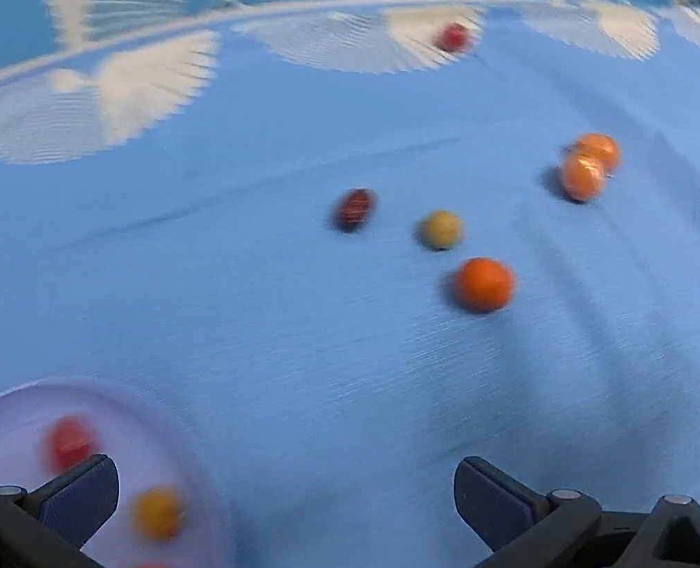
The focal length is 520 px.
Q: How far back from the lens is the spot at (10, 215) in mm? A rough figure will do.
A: 357 millimeters, roughly.
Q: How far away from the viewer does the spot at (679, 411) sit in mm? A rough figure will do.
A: 276 millimeters or so.
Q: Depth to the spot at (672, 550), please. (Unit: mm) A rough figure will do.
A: 76 millimeters or so.
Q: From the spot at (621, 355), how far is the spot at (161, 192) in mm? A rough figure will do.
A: About 342 millimeters, straight-line.
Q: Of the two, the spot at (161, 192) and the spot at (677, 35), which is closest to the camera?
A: The spot at (161, 192) is nearer the lens.
